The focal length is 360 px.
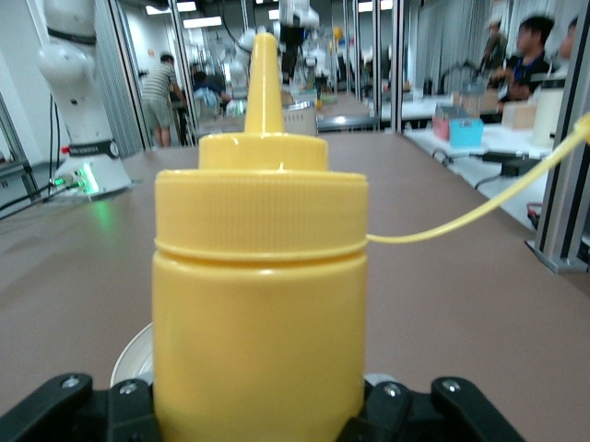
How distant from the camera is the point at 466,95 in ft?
5.018

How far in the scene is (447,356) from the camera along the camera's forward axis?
354 millimetres

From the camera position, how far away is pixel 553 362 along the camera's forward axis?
336 mm

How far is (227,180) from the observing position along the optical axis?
76 mm

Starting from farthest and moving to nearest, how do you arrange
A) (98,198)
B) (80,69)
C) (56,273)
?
(98,198)
(80,69)
(56,273)

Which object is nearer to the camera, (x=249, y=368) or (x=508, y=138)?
(x=249, y=368)

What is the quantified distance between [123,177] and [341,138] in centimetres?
87.8

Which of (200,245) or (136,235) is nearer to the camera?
(200,245)

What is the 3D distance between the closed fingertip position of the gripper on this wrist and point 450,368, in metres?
0.251

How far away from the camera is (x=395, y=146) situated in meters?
1.280

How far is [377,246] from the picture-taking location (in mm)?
586

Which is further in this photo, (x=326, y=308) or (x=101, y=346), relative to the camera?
(x=101, y=346)

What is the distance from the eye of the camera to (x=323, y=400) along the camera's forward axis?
0.084m

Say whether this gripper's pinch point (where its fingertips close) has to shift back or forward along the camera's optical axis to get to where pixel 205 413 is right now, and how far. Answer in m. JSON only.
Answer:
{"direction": "back", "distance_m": 0.083}

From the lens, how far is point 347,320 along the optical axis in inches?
3.35

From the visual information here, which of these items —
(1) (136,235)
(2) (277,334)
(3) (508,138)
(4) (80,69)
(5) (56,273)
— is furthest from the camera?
(3) (508,138)

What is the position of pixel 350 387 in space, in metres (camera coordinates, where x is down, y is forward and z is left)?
(0.042, 0.091, -0.014)

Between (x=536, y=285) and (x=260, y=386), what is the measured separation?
49.0 centimetres

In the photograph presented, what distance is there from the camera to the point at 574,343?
357 millimetres

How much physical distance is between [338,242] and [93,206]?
0.998 m

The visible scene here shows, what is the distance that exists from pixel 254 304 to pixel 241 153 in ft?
0.118

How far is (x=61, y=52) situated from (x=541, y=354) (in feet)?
3.602

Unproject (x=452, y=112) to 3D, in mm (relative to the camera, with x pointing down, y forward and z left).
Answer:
(-413, 1334, -583)

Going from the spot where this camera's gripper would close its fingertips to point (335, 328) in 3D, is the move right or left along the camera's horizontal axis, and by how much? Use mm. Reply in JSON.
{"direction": "right", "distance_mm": 20}

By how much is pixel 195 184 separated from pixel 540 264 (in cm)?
55.8

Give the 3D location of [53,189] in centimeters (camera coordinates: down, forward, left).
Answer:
(-9.2, 97.4, 67.3)

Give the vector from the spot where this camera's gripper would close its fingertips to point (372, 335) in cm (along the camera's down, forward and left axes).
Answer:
(6.5, 22.8, -9.4)
